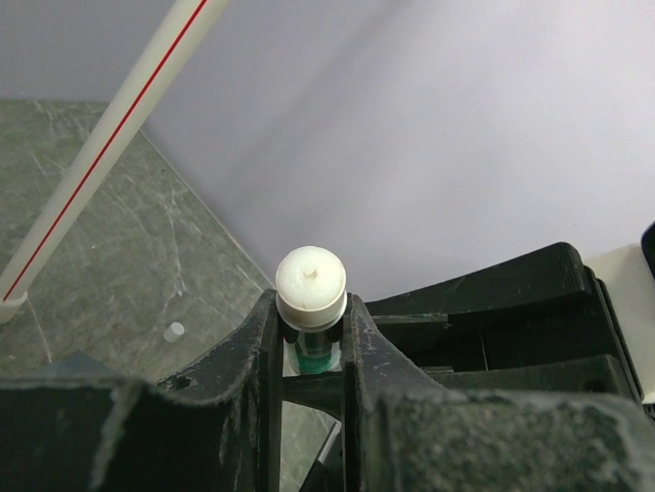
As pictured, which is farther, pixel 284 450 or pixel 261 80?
pixel 261 80

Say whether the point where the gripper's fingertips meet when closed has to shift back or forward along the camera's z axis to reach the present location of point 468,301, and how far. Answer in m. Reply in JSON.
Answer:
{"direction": "forward", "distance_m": 0.027}

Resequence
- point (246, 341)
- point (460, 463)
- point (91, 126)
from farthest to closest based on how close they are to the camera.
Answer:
point (91, 126)
point (246, 341)
point (460, 463)

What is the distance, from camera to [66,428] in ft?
0.11

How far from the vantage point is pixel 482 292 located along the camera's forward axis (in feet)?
0.58

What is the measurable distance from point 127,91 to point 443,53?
545 millimetres

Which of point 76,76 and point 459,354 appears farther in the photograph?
point 76,76

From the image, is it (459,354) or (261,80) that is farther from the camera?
(261,80)

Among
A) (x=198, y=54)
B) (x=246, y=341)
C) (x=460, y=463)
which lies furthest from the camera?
(x=198, y=54)

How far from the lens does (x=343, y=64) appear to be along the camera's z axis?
753 mm

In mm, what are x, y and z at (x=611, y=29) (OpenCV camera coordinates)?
(414, -315, 629)

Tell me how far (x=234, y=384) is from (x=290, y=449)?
61.6cm

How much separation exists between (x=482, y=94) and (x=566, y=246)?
598 mm

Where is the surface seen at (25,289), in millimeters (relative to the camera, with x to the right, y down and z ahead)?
(-295, 43, 434)

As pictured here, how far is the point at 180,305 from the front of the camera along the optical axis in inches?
25.73

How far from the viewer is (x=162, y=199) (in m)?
0.78

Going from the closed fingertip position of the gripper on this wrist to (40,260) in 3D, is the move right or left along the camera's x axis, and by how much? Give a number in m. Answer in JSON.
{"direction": "left", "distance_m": 0.259}

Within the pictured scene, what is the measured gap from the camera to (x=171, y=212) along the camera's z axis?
77.0cm

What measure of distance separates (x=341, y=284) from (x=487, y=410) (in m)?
0.08

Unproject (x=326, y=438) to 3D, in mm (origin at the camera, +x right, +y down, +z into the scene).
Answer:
(0, 304, 697)

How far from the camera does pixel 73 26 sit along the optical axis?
0.65 metres

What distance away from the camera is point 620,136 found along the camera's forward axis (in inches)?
25.97

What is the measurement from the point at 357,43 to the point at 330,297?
0.72 meters

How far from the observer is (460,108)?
0.71 metres

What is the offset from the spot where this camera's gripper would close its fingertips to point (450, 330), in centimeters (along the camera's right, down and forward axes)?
(5.4, 1.7, 3.3)

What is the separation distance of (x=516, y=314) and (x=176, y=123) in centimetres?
85.6

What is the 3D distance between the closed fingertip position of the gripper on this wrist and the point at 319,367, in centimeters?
2.3
